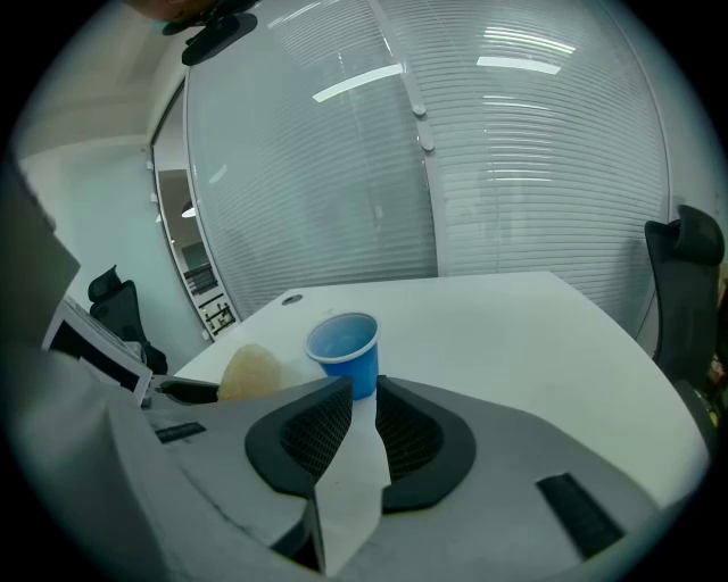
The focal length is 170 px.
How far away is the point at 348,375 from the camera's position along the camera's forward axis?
5.74 inches

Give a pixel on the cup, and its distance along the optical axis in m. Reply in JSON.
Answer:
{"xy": [345, 349], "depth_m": 0.174}

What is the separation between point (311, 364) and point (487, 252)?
19.21 inches

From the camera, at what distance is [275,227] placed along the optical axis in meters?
0.564

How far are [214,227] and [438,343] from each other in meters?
1.034

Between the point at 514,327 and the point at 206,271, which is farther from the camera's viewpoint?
the point at 206,271

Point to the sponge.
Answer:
(250, 374)

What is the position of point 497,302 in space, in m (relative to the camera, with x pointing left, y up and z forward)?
(-0.239, -0.023, 0.257)

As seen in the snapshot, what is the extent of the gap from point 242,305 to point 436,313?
0.969m

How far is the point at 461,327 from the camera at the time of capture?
23.0cm

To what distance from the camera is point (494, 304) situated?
257 millimetres

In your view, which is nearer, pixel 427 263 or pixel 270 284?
pixel 427 263

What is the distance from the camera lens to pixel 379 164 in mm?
388

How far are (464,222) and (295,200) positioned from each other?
50.7cm

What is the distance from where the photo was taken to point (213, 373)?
0.233 meters

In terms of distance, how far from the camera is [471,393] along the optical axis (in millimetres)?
139

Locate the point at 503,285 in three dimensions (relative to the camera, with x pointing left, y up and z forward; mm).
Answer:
(-294, 9, 299)

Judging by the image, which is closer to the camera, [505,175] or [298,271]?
[505,175]

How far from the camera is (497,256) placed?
1.280ft
